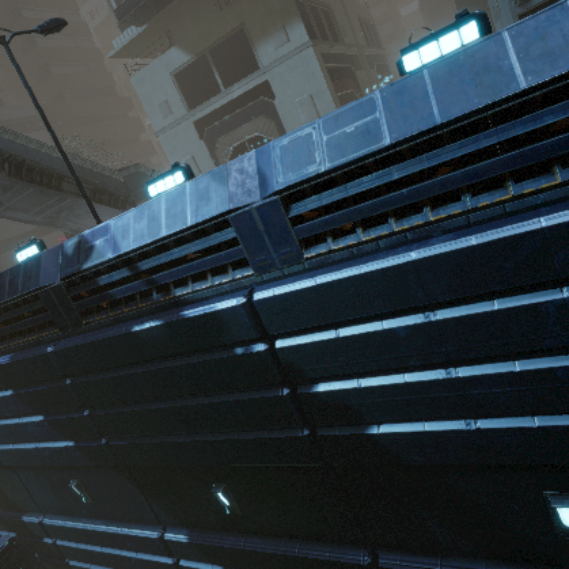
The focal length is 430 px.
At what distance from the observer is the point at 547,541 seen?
7588 mm

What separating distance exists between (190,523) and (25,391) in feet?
18.7

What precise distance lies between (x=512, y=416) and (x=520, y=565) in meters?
3.26

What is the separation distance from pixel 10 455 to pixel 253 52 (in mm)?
23073

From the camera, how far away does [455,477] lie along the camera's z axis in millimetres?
7699

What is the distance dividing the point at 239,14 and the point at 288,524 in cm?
2488

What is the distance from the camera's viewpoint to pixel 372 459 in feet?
26.0

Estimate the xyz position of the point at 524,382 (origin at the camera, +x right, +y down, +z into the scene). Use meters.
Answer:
(3.21, 1.30, 6.31)

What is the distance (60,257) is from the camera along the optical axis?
408 inches

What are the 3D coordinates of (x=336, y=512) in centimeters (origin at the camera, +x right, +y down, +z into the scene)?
(99, 458, 918)

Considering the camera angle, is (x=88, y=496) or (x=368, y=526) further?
(x=88, y=496)

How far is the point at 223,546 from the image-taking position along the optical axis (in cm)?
1092

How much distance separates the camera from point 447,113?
569 cm

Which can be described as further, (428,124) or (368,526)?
(368,526)

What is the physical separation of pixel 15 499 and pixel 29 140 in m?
13.5

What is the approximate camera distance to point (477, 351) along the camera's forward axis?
635 centimetres

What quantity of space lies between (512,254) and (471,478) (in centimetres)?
404

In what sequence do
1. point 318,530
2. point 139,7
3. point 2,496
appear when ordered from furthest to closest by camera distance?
point 139,7, point 2,496, point 318,530

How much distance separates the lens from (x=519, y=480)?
728cm

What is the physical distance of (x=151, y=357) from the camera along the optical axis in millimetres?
8939

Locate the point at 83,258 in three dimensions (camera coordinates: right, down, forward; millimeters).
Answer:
(-4566, -595, 9403)

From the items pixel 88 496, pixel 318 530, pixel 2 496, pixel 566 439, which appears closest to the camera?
pixel 566 439

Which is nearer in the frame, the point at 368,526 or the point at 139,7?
the point at 368,526
